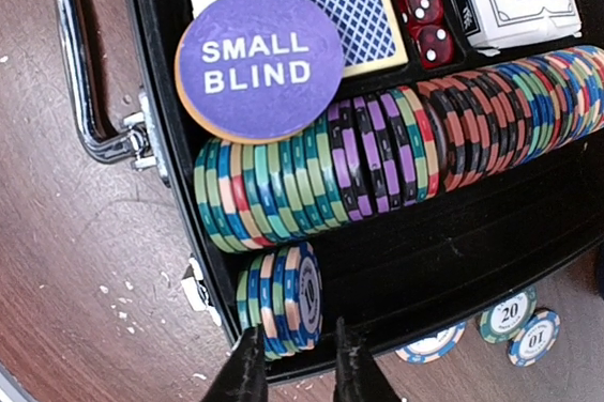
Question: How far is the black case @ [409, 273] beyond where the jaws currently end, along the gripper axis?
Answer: ~4.6 cm

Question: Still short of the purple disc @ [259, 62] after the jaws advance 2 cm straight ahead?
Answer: yes

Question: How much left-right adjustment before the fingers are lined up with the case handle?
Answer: 6.9 cm to the left

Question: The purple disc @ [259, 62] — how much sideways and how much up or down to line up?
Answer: 1.1 cm to the left; 6.9 cm up

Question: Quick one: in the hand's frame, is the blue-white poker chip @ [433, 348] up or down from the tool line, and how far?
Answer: 6.9 cm down

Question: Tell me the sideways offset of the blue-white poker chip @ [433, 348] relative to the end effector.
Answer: 6.9 cm to the right

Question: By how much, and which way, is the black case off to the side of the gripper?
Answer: 4.6 cm to the right

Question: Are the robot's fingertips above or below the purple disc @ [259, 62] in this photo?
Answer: below

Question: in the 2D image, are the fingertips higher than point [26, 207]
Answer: no

